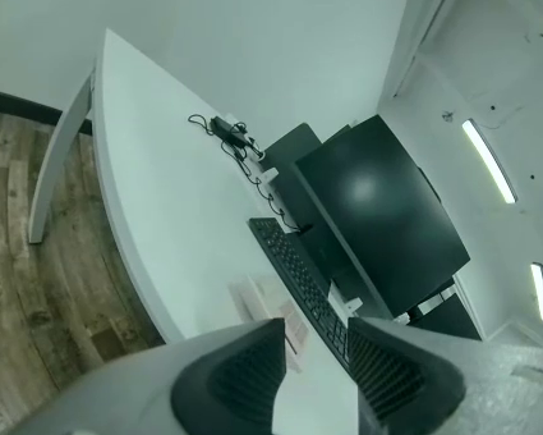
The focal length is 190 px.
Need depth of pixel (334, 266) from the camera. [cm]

54.6 cm

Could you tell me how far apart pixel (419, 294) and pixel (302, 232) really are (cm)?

40.6 cm

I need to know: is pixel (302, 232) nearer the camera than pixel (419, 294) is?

no

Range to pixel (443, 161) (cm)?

221.4 cm

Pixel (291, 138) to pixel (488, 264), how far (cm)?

360.7 cm

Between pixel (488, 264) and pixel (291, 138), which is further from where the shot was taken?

pixel (488, 264)

